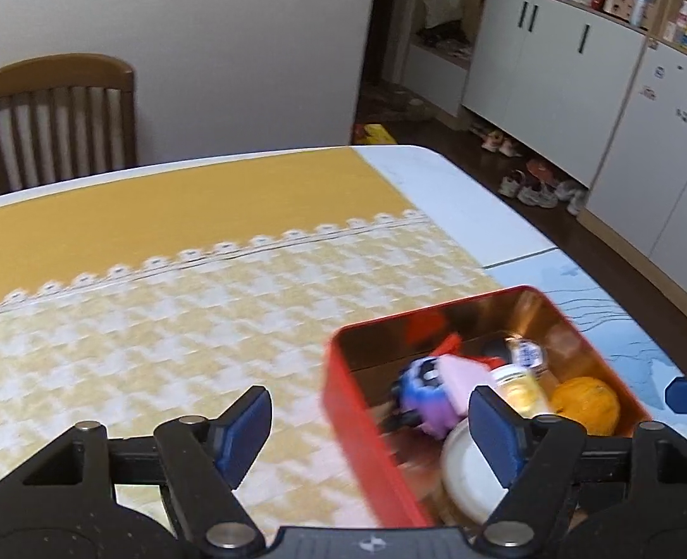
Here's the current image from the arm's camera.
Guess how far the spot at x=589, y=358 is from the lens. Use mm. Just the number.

313

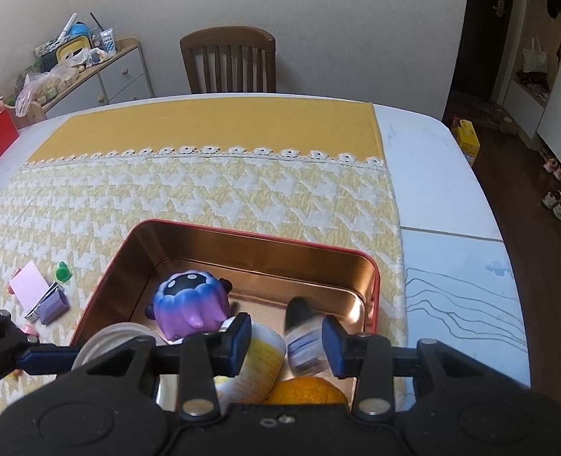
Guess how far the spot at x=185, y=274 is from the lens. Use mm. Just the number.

195

